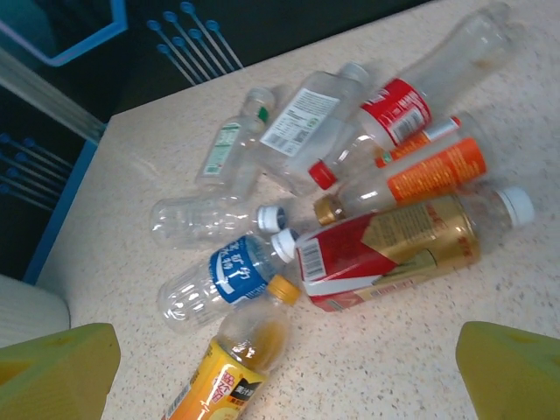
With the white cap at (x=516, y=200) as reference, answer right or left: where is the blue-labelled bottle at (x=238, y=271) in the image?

left

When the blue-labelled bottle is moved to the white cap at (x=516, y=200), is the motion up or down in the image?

up

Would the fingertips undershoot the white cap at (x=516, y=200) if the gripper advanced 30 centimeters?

no

